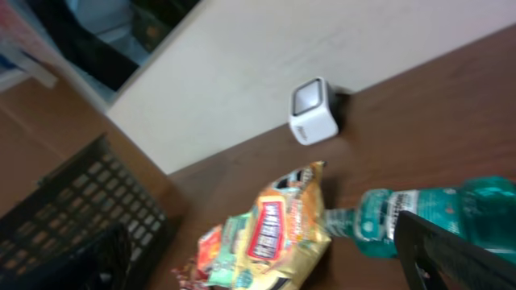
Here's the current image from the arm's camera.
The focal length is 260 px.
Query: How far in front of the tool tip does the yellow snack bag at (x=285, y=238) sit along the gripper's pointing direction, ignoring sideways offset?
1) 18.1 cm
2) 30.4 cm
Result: 1) 18.1 cm
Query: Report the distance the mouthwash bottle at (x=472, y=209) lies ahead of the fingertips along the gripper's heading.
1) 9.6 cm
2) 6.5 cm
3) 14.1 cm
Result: 1) 9.6 cm
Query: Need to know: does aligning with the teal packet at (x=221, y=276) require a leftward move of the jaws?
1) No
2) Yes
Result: 2) Yes
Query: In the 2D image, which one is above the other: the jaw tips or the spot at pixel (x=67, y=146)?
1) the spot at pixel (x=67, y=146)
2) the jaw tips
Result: 1) the spot at pixel (x=67, y=146)
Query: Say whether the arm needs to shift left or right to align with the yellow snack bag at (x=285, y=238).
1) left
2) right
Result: 2) right
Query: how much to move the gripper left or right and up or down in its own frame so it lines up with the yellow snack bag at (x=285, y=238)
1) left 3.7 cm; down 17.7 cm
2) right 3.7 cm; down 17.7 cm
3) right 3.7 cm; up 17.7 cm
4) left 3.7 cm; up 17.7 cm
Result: 2) right 3.7 cm; down 17.7 cm
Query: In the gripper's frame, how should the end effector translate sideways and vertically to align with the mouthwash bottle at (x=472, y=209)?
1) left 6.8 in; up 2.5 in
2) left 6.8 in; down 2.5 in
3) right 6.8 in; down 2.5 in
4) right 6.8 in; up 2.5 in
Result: 3) right 6.8 in; down 2.5 in
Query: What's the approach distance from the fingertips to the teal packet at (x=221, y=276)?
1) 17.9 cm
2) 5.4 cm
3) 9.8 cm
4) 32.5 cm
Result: 1) 17.9 cm
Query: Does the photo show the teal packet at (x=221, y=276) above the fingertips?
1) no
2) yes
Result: 1) no
